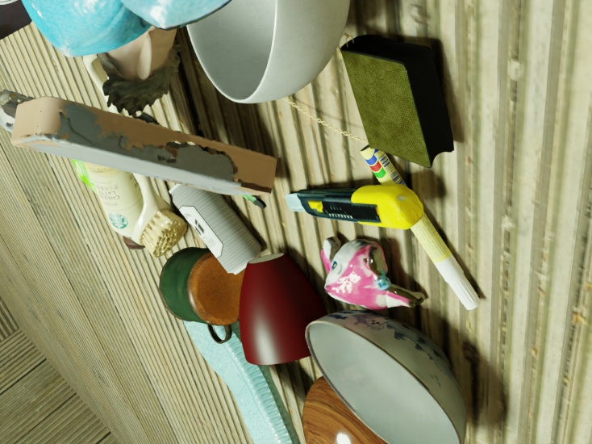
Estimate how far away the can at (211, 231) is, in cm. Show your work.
Edges: (178, 183), (245, 267)
True size ≈ 10.9 cm
Size in pixels = √((245 - 178)² + (267 - 183)²) = 107 px
Focal length ≈ 740 px
Distance from the camera = focal length × true size / size in pixels = 740 × 10.9 / 107 = 75.4 cm
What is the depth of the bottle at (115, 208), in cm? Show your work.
Edges: (100, 165), (140, 248)
True size ≈ 11.4 cm
Size in pixels = √((140 - 100)² + (248 - 165)²) = 92 px
Distance from the camera = focal length × true size / size in pixels = 740 × 11.4 / 92 = 91.7 cm
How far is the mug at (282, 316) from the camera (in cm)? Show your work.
Edges: (282, 253), (282, 364)
True size ≈ 10.7 cm
Size in pixels = 364 - 253 = 111 px
Distance from the camera = focal length × true size / size in pixels = 740 × 10.7 / 111 = 71.3 cm
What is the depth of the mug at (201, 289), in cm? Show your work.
Edges: (163, 265), (239, 313)
True size ≈ 9.8 cm
Size in pixels = √((239 - 163)² + (313 - 265)²) = 90 px
Distance from the camera = focal length × true size / size in pixels = 740 × 9.8 / 90 = 80.6 cm
